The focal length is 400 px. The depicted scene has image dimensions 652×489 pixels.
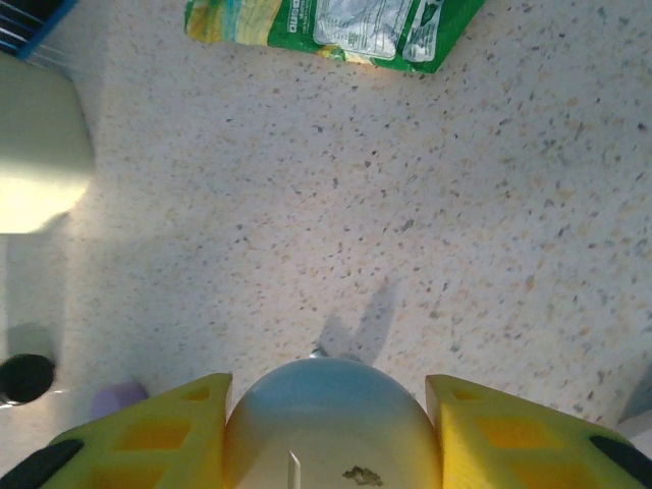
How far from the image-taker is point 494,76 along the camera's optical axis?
0.174 metres

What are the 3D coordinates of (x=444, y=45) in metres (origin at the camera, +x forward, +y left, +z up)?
(0.169, -0.050, 0.087)

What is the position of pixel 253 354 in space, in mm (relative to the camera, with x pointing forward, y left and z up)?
(242, 45, -64)

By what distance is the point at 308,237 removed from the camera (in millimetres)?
223

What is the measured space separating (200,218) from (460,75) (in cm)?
18.0

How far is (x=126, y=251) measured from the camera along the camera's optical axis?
31.1cm

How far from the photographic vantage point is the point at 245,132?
0.249 m

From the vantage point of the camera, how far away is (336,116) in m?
0.215

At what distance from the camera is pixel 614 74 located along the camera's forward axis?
0.496 ft

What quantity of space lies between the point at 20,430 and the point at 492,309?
47.2 centimetres

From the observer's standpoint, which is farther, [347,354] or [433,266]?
[347,354]

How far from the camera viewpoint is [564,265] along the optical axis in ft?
0.521

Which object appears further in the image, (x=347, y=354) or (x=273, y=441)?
(x=347, y=354)

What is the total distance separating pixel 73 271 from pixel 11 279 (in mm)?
127

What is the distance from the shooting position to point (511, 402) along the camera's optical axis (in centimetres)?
7.5

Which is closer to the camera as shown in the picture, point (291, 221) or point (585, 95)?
point (585, 95)

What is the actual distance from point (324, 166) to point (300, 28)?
0.241ft
